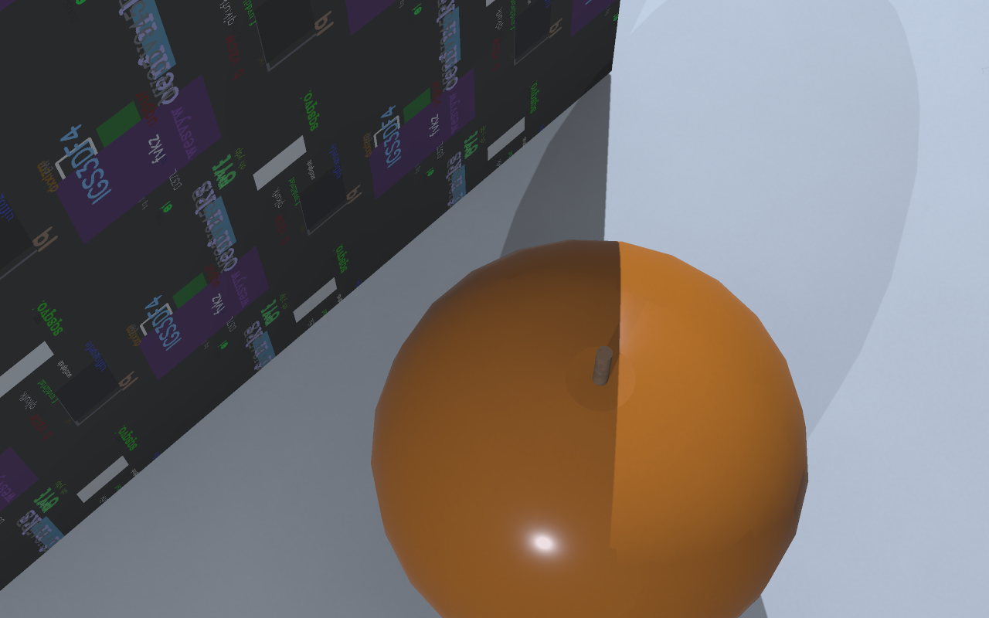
Need depth of the surface at 70,292 from the camera. Round it. 0.24 m
Of the two, the surface at 351,60 and the surface at 129,544, which is closest to the camera? the surface at 351,60
what's the real distance the surface at 292,105 to the surface at 387,101
Round it. 0.03 m
Please tell me the depth of the surface at 319,290 as seen from the camera. Round it. 0.31 m
Please determine how far apart the surface at 129,544 and the surface at 351,60 are. Round it. 0.11 m
need distance the surface at 70,292 to the surface at 319,290
Round it. 0.08 m
How far off is the surface at 111,263 from whoever took this picture? Round it. 0.24 m
Please report the distance between the lens and the surface at 292,105. Round it. 0.25 m
